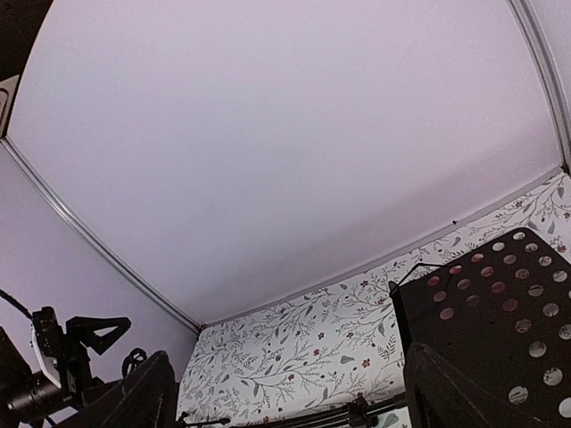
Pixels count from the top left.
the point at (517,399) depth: 20.7 centimetres.
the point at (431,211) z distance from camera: 58.6 centimetres.
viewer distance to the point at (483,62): 40.2 centimetres.
